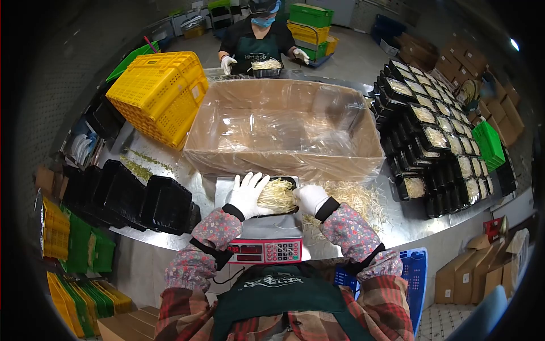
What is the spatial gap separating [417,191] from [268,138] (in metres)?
0.788

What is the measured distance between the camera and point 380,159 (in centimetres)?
57.4

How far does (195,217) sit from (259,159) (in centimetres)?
36.7

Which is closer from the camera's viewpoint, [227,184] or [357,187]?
[227,184]

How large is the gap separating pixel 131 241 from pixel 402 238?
203.0 cm

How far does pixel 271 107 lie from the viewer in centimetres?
88.7

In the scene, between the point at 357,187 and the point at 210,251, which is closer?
the point at 210,251

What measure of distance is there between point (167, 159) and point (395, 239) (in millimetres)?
1154

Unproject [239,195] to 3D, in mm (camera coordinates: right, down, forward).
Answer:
(-113, 76, 481)

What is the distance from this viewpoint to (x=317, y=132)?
2.719 feet

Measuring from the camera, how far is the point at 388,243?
606 mm

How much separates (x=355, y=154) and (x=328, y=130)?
6.95 inches

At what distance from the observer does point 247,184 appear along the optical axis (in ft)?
1.690

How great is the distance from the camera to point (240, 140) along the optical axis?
79.3 centimetres

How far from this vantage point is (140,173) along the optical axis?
70.0 cm

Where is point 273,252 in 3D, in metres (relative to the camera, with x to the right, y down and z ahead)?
(-0.021, 0.285, 0.543)

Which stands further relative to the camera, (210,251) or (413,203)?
(413,203)

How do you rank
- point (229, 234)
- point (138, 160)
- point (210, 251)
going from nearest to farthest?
point (210, 251) < point (229, 234) < point (138, 160)

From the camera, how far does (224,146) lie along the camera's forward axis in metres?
0.768

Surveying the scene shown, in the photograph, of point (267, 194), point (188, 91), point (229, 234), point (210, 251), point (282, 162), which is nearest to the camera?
point (210, 251)

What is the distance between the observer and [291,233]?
0.529 m

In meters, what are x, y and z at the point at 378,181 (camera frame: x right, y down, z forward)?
(0.477, 0.060, 0.742)

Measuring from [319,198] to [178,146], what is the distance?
71.7 centimetres
